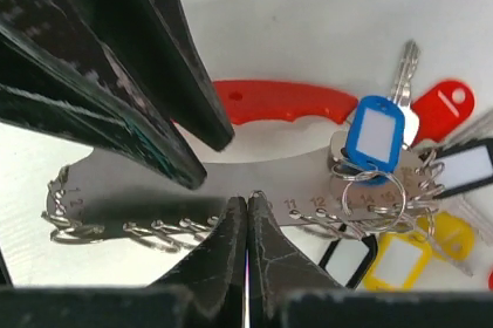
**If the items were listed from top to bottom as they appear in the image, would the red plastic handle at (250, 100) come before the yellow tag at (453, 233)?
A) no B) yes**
B)

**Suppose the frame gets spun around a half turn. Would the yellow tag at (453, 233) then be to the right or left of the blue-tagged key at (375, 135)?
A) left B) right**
A)

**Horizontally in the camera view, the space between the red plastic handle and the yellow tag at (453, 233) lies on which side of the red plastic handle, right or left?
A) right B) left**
A)

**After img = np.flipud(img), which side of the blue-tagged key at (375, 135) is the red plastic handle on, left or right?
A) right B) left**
B)

